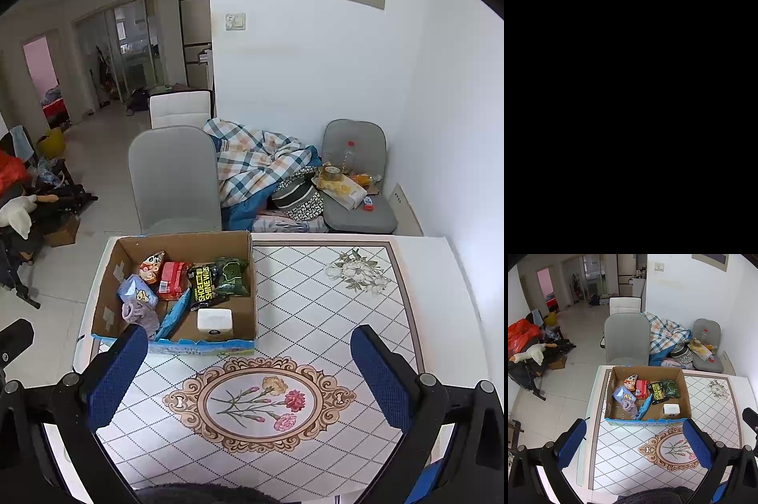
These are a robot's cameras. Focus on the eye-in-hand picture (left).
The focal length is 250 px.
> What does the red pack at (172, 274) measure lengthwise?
~99 mm.
